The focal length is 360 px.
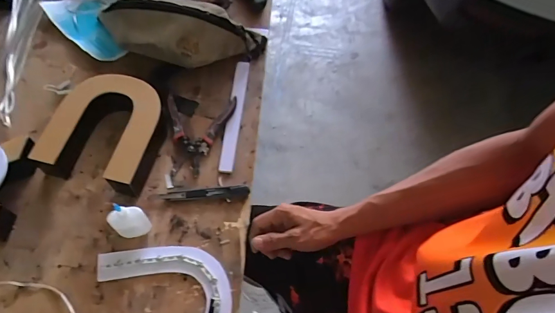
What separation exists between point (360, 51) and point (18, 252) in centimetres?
169.1

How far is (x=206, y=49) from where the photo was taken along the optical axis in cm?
63.5

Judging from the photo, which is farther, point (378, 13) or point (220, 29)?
point (378, 13)

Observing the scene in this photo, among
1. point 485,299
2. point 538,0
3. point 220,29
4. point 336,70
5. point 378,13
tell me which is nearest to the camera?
point 485,299

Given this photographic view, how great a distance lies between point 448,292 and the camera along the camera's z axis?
32.5 cm

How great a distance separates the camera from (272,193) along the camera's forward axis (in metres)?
1.377

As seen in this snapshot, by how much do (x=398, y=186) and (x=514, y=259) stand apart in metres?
0.213

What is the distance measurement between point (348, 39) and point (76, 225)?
5.351 ft

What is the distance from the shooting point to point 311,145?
154.4 cm

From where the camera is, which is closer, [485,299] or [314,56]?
[485,299]

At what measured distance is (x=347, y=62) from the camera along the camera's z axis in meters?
1.805

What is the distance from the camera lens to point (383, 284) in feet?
1.479

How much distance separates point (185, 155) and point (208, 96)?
0.135 metres

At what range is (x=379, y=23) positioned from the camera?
1.958 metres

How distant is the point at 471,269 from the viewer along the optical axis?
0.306m

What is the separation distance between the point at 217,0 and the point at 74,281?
23.28 inches

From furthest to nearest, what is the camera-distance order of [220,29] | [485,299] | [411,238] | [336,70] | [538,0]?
[336,70] > [538,0] > [220,29] > [411,238] > [485,299]

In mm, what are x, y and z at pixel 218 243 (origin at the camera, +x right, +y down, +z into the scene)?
(-88, 128, 517)

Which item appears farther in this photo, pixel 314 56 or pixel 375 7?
pixel 375 7

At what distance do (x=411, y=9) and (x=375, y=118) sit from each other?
2.163 ft

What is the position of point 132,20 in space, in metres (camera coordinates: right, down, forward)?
(-0.257, -0.238, 0.628)

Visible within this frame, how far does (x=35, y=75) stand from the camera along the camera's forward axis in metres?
0.648

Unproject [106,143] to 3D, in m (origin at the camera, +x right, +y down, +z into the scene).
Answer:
(-0.288, -0.022, 0.579)
